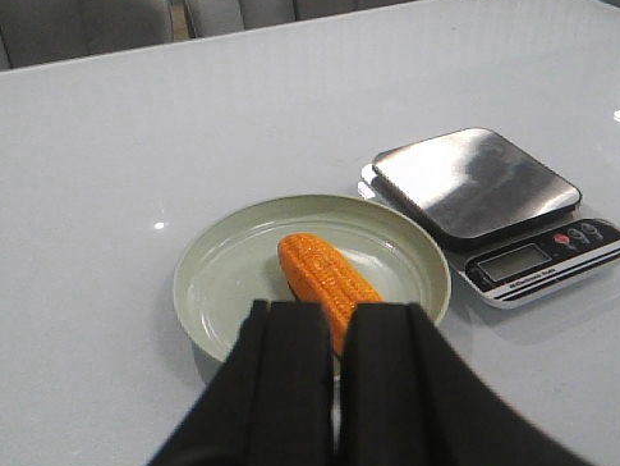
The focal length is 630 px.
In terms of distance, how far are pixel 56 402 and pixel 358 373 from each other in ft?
1.216

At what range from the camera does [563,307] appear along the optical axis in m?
0.462

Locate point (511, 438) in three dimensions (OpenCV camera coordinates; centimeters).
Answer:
(2.4, 2.4, 7.5)

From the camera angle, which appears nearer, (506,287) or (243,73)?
(506,287)

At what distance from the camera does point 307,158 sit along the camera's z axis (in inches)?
25.46

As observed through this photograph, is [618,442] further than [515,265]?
No

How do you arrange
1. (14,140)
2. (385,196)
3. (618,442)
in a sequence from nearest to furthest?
(618,442) → (385,196) → (14,140)

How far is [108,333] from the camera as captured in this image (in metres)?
0.459

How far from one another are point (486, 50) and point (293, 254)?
0.561 metres

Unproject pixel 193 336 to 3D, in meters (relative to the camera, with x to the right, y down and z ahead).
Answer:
(-0.075, 0.066, 0.415)

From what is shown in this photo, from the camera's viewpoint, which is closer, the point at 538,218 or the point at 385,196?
the point at 538,218

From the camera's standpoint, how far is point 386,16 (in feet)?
3.288

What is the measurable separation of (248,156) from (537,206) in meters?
0.298

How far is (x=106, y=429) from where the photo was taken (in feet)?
1.302

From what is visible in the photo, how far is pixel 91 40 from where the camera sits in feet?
3.621

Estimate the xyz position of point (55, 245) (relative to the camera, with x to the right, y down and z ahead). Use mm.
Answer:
(-215, 10, 545)

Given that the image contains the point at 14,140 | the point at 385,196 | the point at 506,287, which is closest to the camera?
the point at 506,287

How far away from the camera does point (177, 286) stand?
0.451 m

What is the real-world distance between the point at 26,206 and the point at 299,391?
1.865 feet

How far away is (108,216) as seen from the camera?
1.886 feet

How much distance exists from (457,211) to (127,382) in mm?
271

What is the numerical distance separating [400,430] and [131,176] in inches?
23.05

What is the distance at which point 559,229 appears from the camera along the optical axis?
19.42 inches
